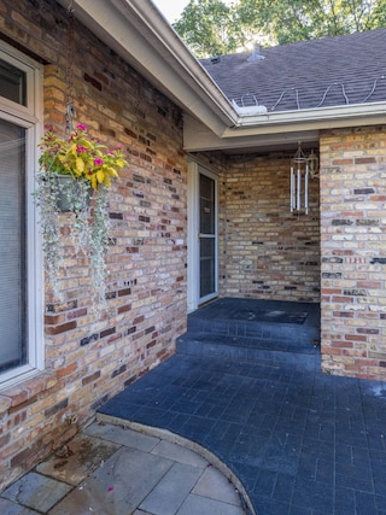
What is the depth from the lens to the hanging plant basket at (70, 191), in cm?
198.4
